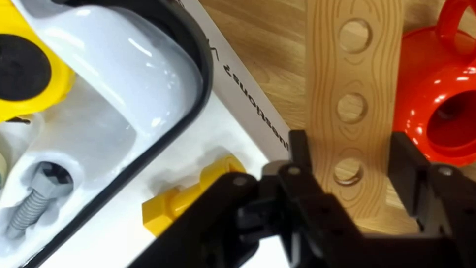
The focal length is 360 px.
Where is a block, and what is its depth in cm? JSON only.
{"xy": [355, 64], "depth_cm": 15.3}
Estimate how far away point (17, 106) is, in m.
0.168
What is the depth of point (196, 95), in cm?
17.8
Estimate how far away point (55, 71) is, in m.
0.167
